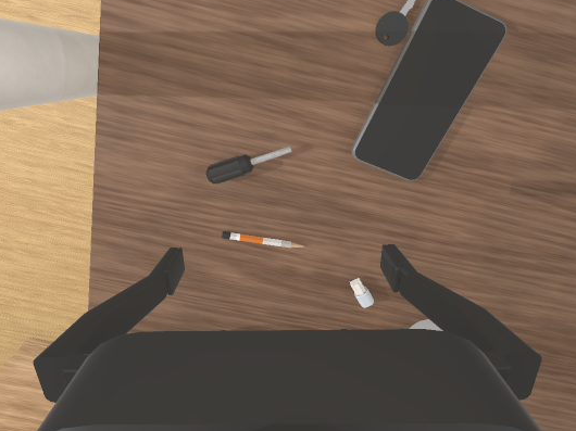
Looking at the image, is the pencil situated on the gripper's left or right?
left

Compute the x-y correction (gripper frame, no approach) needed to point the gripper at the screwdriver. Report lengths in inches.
left: 1.5 inches / up: 0.5 inches

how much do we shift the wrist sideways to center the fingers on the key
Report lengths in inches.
right: 3.8 inches

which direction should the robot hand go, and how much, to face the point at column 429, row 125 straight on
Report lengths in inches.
right: 5.3 inches / up: 2.0 inches

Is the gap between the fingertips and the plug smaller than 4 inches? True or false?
false

